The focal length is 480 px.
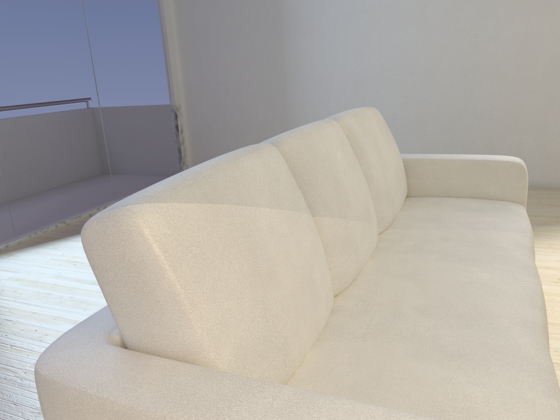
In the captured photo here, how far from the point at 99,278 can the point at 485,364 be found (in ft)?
2.75

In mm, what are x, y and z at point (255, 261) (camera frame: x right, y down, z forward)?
(-52, 108, 1016)

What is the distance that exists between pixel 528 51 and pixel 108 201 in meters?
3.58

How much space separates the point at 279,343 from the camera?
1.03m

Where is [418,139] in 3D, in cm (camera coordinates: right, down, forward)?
(119, -61, 419)

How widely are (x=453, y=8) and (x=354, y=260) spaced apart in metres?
3.06

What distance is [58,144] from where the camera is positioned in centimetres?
366

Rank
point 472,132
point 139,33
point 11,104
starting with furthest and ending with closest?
point 139,33 > point 472,132 > point 11,104

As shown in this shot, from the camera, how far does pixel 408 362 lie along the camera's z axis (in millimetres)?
1098

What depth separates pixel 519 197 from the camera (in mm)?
2312

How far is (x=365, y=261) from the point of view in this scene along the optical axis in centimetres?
164

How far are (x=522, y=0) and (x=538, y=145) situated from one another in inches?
43.4

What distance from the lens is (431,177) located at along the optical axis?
245 centimetres

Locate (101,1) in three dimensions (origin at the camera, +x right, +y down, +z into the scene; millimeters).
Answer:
(-1463, -1709, 3973)

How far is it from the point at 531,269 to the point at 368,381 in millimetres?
839

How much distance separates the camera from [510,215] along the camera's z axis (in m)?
2.08

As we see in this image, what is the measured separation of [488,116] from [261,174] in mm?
3313

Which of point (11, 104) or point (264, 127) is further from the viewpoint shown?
point (264, 127)

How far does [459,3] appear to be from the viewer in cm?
377

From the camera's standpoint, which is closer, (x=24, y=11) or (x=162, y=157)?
(x=24, y=11)

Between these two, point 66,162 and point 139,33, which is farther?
point 139,33

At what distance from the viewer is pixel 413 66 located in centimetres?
404

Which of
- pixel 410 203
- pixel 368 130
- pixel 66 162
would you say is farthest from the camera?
pixel 66 162
